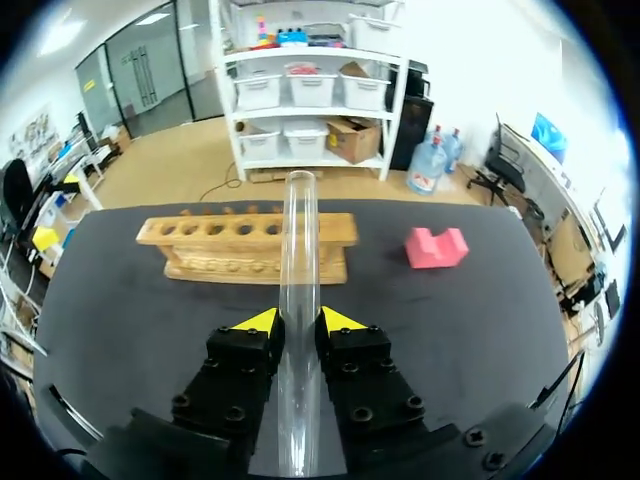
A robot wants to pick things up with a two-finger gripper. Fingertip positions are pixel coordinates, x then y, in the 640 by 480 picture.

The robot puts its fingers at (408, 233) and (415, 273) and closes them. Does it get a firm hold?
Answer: Yes

